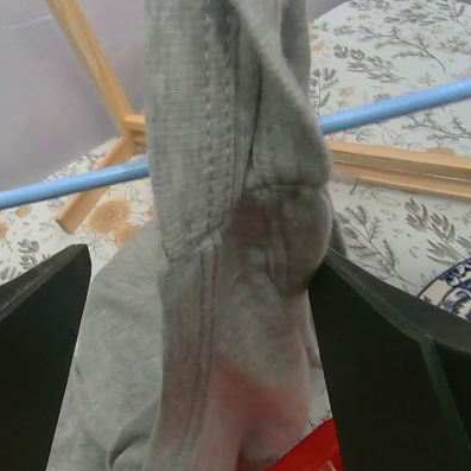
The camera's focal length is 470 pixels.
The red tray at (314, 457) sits fourteen centimetres from the gripper's fingertips.
